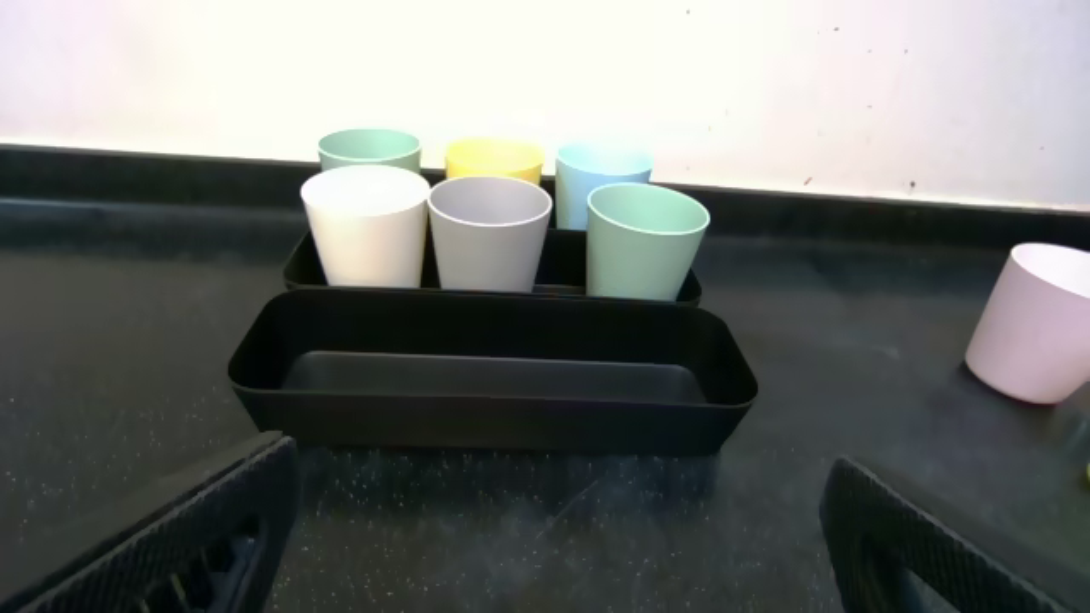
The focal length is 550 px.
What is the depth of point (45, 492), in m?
0.248
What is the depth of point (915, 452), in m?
0.308
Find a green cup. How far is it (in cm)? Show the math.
Pixel: (637, 256)
Edge pixels: (589, 238), (697, 245)
Span in pixels = sqrt((697 - 589)**2 + (245 - 238)**2) = 108 px
True span ~ 6.5 cm
Depth = focal length * true span / span in pixels = 550 * 6.5 / 108 = 33.1 cm
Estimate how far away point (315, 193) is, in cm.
34.0
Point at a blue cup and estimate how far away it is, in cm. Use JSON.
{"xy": [581, 172], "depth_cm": 40.1}
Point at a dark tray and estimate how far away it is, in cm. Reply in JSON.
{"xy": [392, 368], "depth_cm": 33.3}
